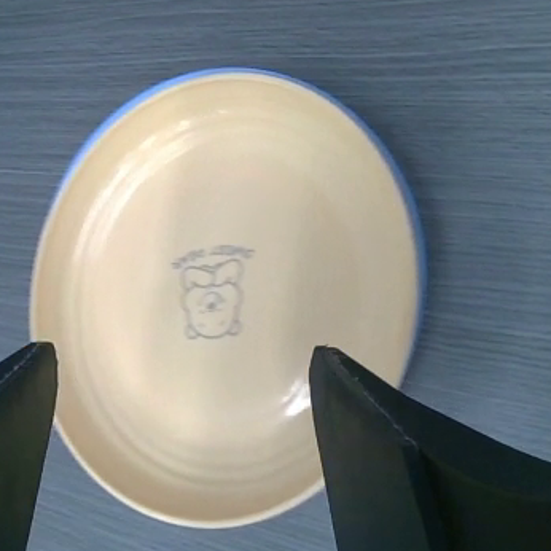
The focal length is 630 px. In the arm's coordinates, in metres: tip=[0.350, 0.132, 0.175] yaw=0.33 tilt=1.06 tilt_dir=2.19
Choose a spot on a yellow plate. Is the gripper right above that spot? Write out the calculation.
Yellow plate: pixel (230, 233)
Where the gripper would land: (337, 355)
Gap right in the image ≈ -0.045 m
Gap up in the image ≈ 0.057 m
Image right, in the arm's axes = (cos(yaw), sin(yaw)) = (cos(0.33), sin(0.33)) = (0.946, 0.324)
Image up, in the arm's axes = (-sin(yaw), cos(yaw)) = (-0.324, 0.946)
Move = gap right × image right + gap up × image up = -0.045 × (0.946, 0.324) + 0.057 × (-0.324, 0.946) = (-0.061, 0.039) m
Goal = tip + move = (0.350, 0.132) + (-0.061, 0.039) = (0.289, 0.171) m
Length of the move = √((-0.061)² + 0.039²) = 0.072 m
Lined up (within 0.02 m)? 0.072 ≥ 0.02, so no
